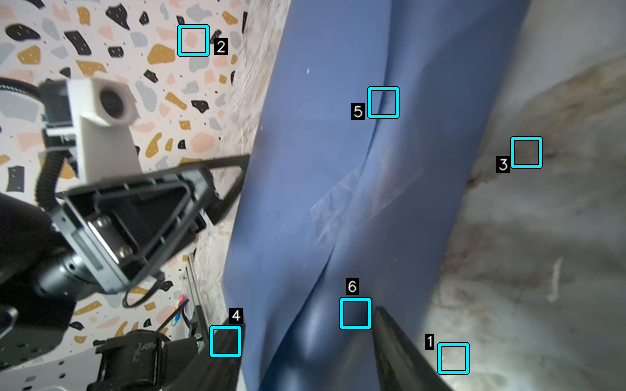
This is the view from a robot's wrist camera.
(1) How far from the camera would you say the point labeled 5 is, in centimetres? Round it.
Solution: 8 cm.
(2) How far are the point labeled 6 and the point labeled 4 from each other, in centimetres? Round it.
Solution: 5 cm.
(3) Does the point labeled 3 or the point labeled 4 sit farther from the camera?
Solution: The point labeled 3.
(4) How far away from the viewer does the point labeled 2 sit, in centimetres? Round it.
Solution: 56 cm.
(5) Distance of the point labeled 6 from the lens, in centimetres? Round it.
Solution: 8 cm.
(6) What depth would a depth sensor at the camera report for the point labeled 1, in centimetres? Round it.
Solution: 12 cm.
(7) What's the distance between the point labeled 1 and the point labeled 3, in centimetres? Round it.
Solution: 10 cm.
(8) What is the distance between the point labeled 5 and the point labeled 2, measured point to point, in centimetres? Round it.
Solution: 67 cm.
